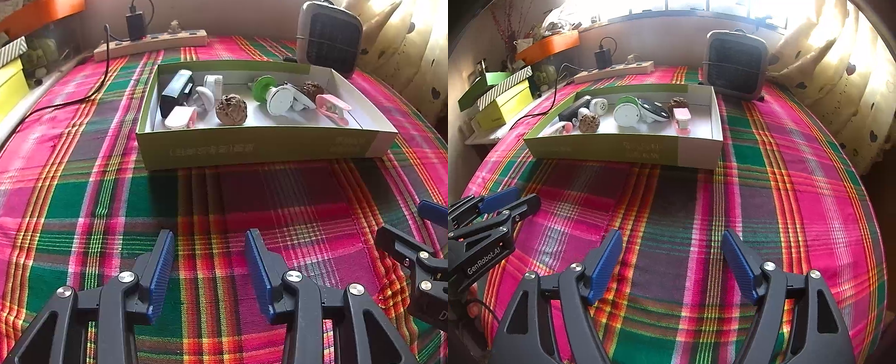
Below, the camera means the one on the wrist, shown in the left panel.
Query: Work out how far the box at (261, 148) is from the camera's viewpoint. Give it in meters.
Result: Around 0.156m
Query: Which is further into the scene, the point at (255, 275) or the point at (161, 226)?
Result: The point at (161, 226)
Query: The box at (261, 148) is how far from the point at (255, 275)? Give it in meters.
Result: Around 0.094m
Query: What's the range from the camera to the point at (113, 250)? Give it in meters.
Result: Around 0.118m
Query: closer one? the point at (106, 147) / the point at (164, 81)
Result: The point at (106, 147)
